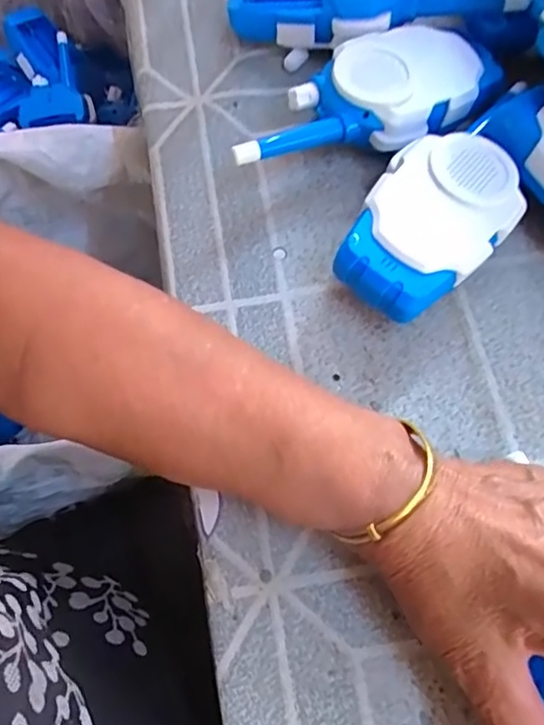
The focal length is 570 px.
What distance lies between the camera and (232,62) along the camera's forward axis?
1.108 ft

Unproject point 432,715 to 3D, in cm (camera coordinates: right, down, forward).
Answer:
(6.3, 13.8, 22.4)

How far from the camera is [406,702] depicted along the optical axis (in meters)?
0.225

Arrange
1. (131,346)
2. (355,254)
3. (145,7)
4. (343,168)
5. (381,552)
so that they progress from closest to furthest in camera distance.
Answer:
(381,552)
(131,346)
(355,254)
(343,168)
(145,7)

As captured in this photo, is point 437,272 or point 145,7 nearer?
point 437,272

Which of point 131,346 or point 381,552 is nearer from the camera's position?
point 381,552

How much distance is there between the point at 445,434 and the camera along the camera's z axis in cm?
26.4

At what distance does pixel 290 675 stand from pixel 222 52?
1.084 ft

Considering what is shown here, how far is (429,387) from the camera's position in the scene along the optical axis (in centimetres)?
27.2

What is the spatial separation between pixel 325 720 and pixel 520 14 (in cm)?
34.8

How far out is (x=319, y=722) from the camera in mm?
225

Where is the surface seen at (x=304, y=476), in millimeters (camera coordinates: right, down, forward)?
(12, 42, 212)

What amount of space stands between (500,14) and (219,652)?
1.121 feet

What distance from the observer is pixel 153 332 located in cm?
23.5

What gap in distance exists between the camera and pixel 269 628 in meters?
0.236

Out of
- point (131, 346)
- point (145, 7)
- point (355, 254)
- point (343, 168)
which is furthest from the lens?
point (145, 7)

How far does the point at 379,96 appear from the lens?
284 millimetres

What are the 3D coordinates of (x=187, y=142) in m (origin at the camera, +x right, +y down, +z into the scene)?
(-0.048, -0.124, 0.322)

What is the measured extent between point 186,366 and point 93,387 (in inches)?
1.50

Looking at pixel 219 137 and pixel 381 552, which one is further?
pixel 219 137

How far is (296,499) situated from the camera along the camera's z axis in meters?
0.216

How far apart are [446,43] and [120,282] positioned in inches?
8.07

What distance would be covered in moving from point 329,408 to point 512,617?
94mm
